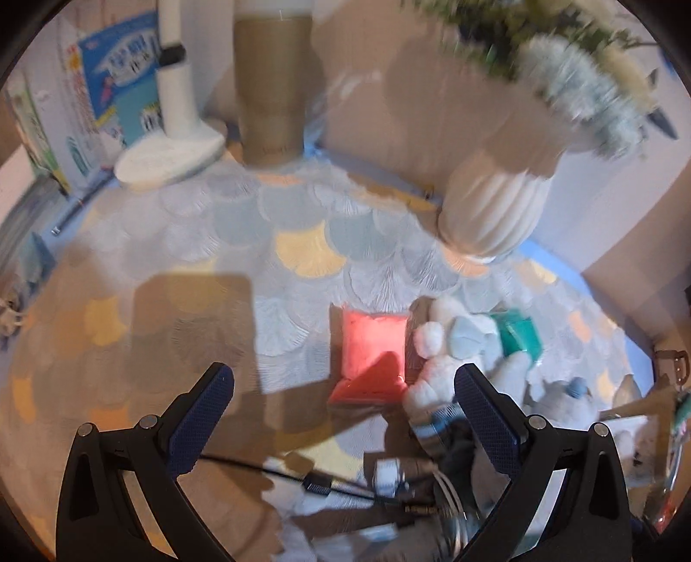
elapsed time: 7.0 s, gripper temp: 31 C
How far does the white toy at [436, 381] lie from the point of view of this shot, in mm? 144
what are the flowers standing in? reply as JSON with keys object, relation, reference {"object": "flowers", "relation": "in", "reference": "white ribbed vase"}
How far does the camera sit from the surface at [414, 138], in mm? 257
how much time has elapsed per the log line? 7.0 s have elapsed.
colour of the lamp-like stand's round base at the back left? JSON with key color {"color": "white"}
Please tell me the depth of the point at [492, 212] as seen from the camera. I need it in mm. 183
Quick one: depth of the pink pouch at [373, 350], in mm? 157
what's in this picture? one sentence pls A gripper is over a cluttered table with a scale-patterned cover, holding soft toys, cables, a small shiny packet and flowers in a ribbed container.
